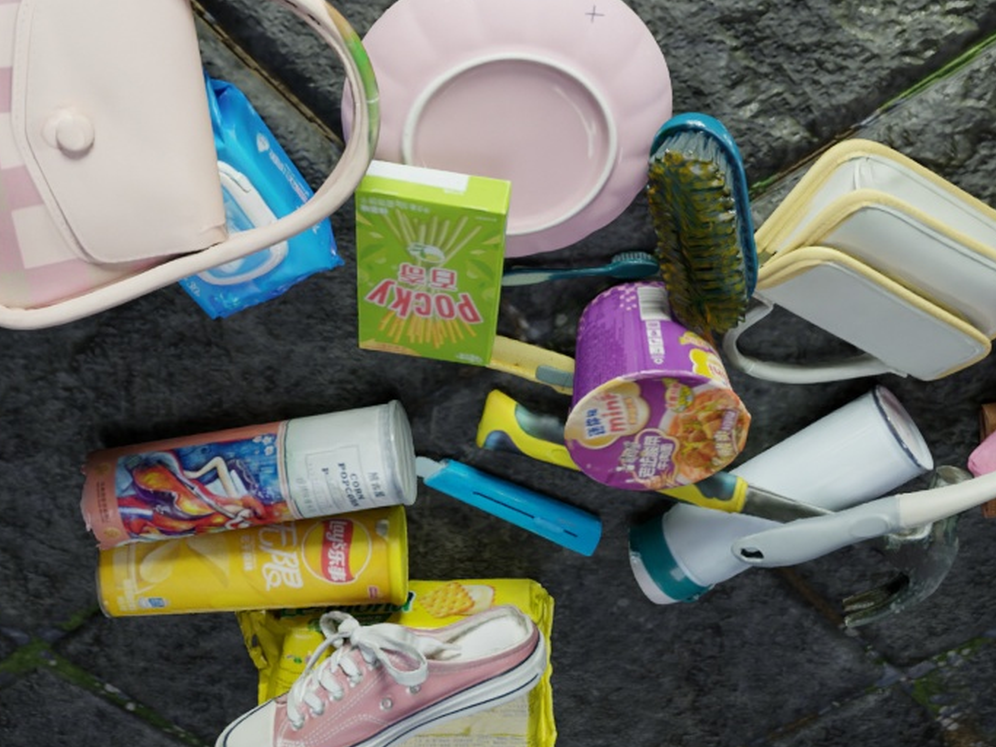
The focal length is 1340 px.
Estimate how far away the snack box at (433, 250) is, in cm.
79.6
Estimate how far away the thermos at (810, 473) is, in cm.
94.7
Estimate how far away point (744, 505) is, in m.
0.881
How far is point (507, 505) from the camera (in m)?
0.958
